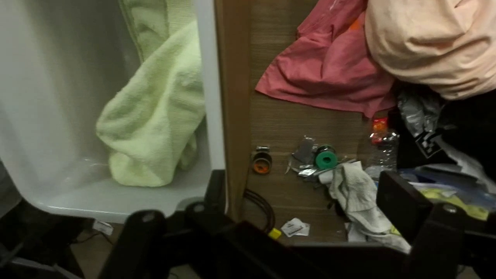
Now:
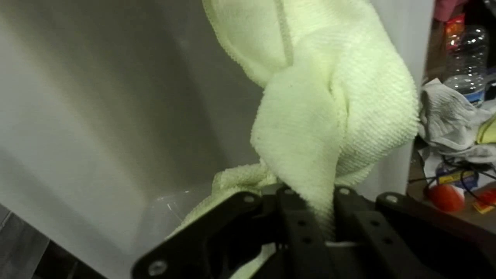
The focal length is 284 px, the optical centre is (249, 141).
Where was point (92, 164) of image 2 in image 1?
[45, 113]
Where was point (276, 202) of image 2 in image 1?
on the gripper
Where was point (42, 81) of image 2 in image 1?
[35, 49]
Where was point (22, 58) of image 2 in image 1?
[28, 32]
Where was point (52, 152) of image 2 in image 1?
[21, 92]
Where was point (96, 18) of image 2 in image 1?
[80, 25]
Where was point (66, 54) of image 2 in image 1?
[55, 39]
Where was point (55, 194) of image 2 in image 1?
[10, 118]
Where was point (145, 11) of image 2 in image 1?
[108, 31]
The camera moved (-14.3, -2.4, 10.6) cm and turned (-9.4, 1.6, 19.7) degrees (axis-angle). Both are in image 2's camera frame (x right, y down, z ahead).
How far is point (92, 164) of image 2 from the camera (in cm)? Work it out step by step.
Match in image 1: (45, 113)
Lens distortion: small
With the camera's turn undone = (45, 113) rotated by (9.4, -1.6, -19.7) degrees = (25, 140)
Parallax in x = 25 − 92 = -67 px
Pixels from centre = 25 − 249 = -224 px
Depth = (focal length × move right − pixels from centre × move ahead) ÷ parallax = (284 × (-14.3) − (-224) × 10.6) ÷ (-67) = (-4061.2 − (-2374.4)) ÷ (-67) = -1686.8 ÷ (-67) = 25.2 cm
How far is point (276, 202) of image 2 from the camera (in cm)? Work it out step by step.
Match in image 1: it moves with the camera, so can't triangulate
Depth ≈ 12.4 cm
